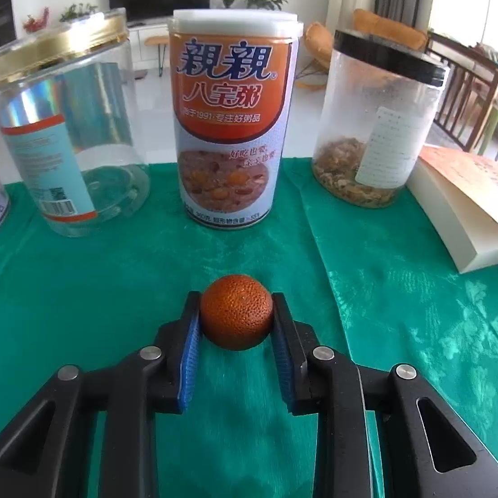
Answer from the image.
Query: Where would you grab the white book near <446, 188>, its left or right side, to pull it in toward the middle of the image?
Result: left
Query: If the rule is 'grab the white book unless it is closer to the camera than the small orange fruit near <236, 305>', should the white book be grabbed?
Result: yes
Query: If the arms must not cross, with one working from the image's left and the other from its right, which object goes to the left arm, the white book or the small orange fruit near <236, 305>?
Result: the small orange fruit
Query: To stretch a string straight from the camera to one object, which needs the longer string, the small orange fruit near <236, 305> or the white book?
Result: the white book
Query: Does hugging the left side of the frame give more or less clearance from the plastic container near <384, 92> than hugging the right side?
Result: more
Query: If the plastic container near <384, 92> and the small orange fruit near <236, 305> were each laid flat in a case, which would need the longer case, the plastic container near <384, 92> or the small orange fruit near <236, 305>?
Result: the plastic container
